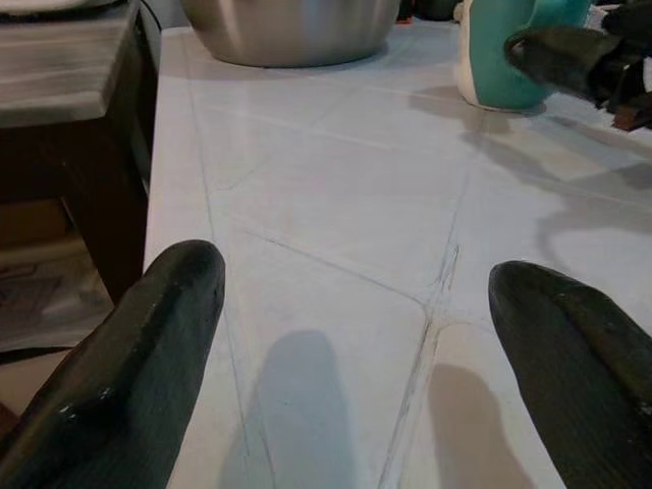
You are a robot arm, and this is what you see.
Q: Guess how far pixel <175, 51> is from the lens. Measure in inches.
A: Approx. 18.5 in.
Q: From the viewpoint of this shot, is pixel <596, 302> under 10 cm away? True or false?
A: True.
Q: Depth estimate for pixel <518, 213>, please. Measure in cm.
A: Approx. 19.2 cm.
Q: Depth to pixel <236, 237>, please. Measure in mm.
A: Approx. 177 mm.
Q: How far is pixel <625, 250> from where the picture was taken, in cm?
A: Approx. 17.0 cm.
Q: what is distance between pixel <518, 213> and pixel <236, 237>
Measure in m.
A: Approx. 0.128 m.
